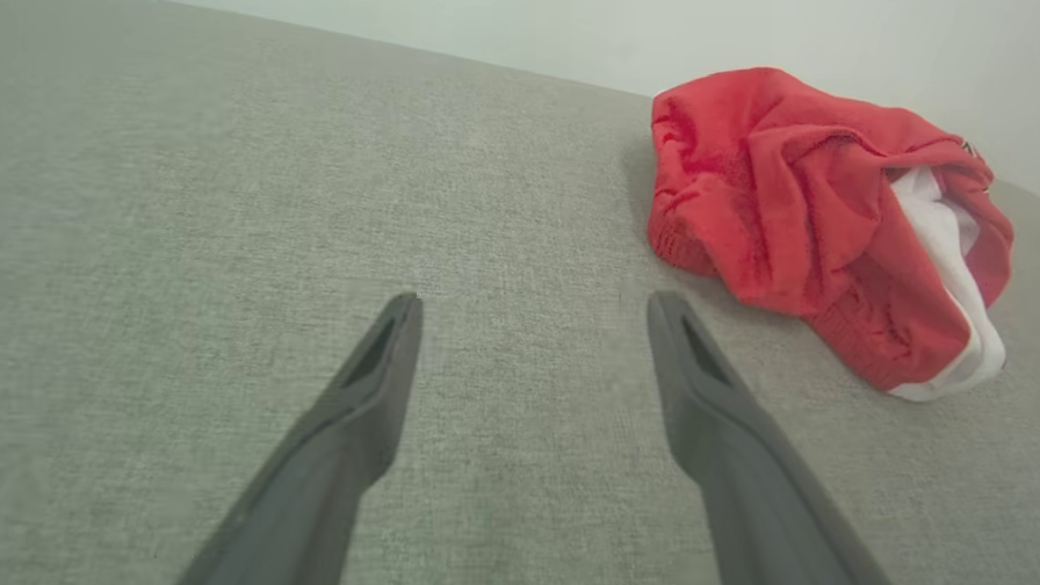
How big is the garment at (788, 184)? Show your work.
Actual span ≈ 17.5 cm
Opposite edges: (654, 104), (988, 304)
Span in pixels = √((988 − 654)² + (304 − 104)²) = 389 px
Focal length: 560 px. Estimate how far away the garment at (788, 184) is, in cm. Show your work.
Depth = focal length × actual span / span in pixels = 560 × 17.5 / 389 = 25.2 cm
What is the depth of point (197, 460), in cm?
15.1
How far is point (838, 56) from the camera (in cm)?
64.9
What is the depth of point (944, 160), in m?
0.223
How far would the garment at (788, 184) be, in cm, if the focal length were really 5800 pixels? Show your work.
Depth = focal length × actual span / span in pixels = 5800 × 17.5 / 389 = 260.9 cm
